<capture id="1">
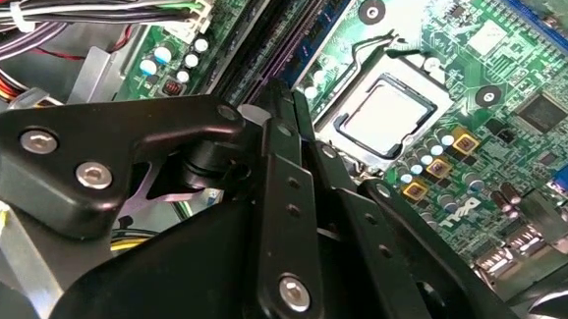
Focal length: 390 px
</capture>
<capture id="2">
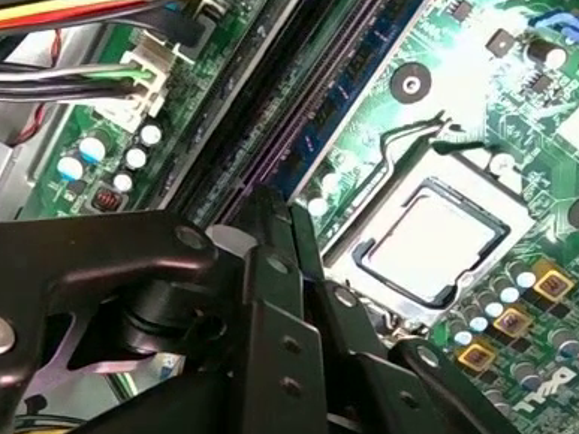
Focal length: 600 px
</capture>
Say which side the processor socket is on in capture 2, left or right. Right
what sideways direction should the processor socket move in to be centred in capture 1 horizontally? Left
